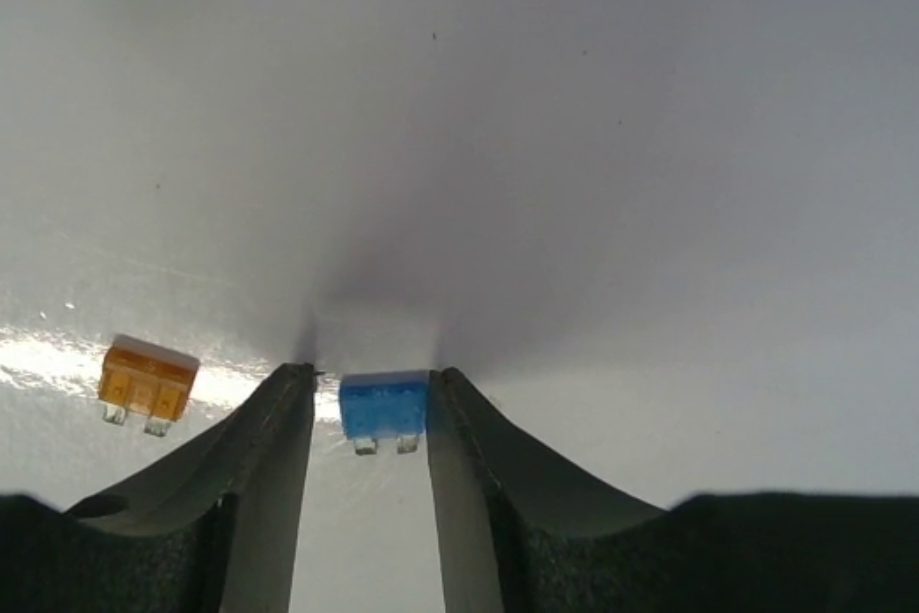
Could you tell me the width of the orange fuse located at (148,379)?
A) 0.035 metres B) 0.019 metres

B

Report the depth value at the small blue fuse located at (382,406).
A) 0.411 metres B) 0.095 metres C) 0.154 metres D) 0.252 metres

C

How long would a straight line from the orange fuse located at (148,379) to the small blue fuse located at (382,406) be?
A) 0.127 metres B) 0.051 metres C) 0.200 metres D) 0.080 metres

B

Range to the orange fuse located at (148,379)?
A) 0.258 metres B) 0.148 metres C) 0.048 metres D) 0.084 metres

B

